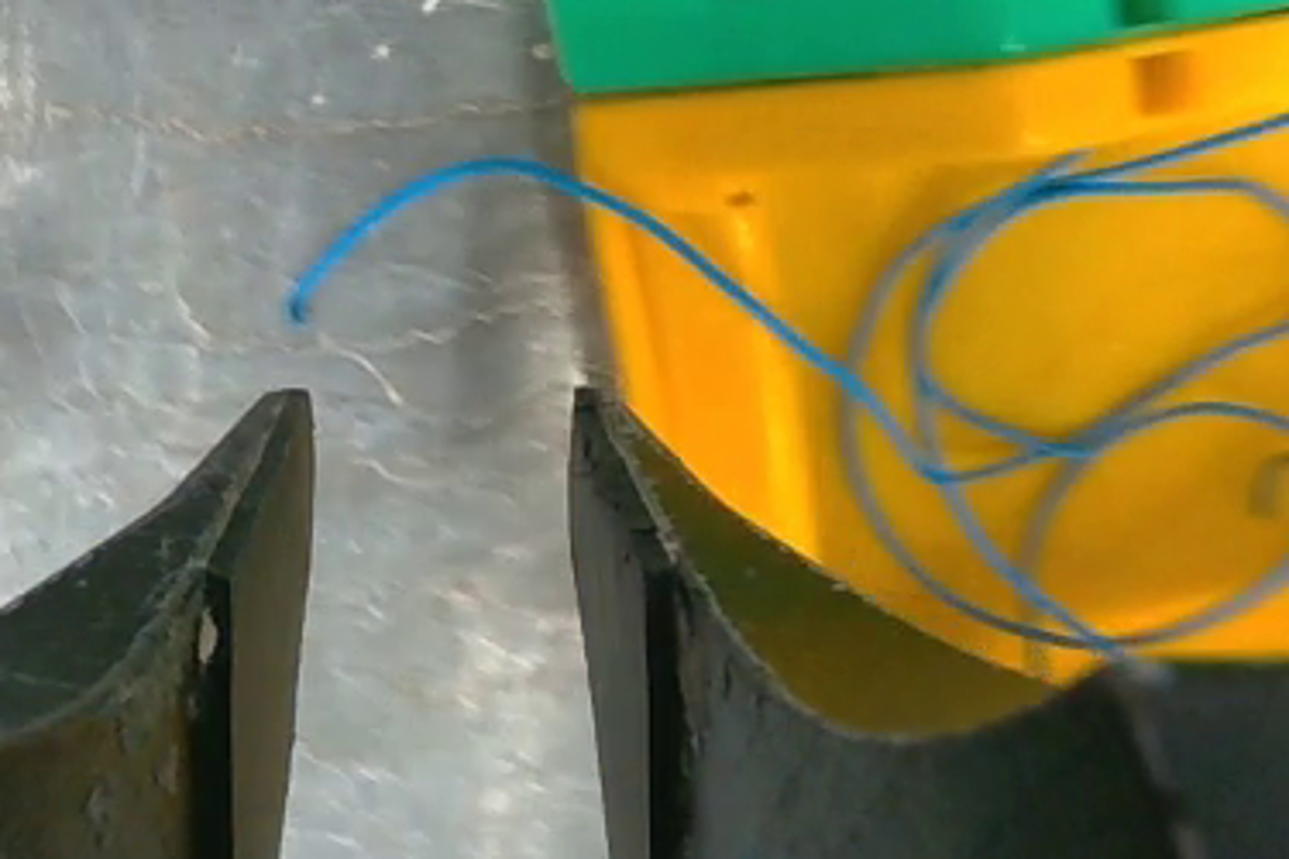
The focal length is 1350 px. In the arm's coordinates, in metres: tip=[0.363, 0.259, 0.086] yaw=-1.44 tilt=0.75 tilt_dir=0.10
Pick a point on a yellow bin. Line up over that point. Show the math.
Yellow bin: at (1056, 280)
Going straight down, the gripper lands at: (426, 318)
Offset right in the image ≈ 0.106 m
Offset up in the image ≈ 0.005 m
Image right, in the arm's axes = (cos(yaw), sin(yaw)) = (cos(-1.44), sin(-1.44)) = (0.130, -0.991)
Image up, in the arm's axes = (-sin(yaw), cos(yaw)) = (0.991, 0.130)
Move = offset right × image right + offset up × image up = 0.106 × (0.130, -0.991) + 0.005 × (0.991, 0.130) = (0.019, -0.104) m
New position = tip + move = (0.363, 0.259) + (0.019, -0.104) = (0.382, 0.155) m
Length of the move = √(0.019² + (-0.104)²) = 0.106 m
Lined up to begin with (within 0.02 m)? 0.106 ≥ 0.02, so no
